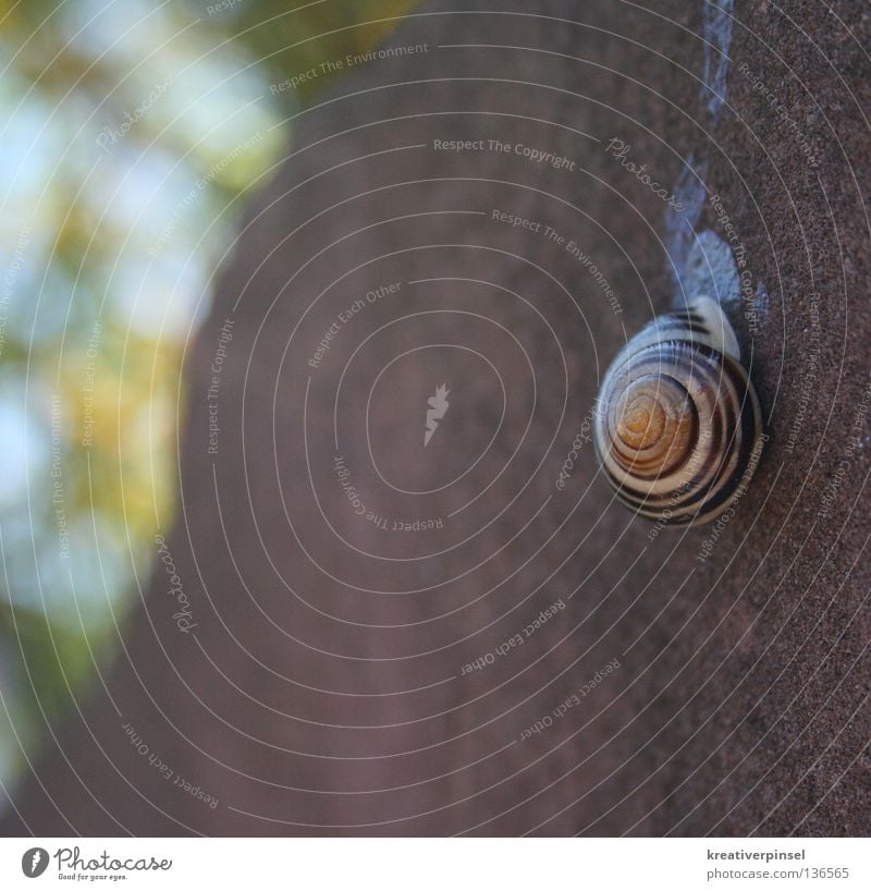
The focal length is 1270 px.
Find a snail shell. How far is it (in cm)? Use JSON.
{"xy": [679, 417], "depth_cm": 12.0}
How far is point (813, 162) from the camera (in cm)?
12.0
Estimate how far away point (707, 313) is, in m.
0.125
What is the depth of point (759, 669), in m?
0.124
